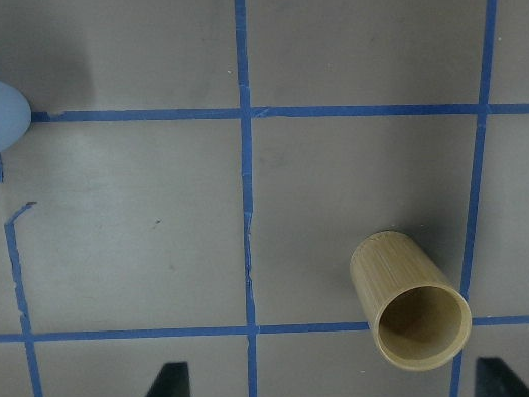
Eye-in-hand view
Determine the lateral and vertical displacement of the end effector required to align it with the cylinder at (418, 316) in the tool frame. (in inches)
4.2 to the right and 3.4 down
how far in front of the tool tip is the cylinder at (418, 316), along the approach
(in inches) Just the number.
11.1
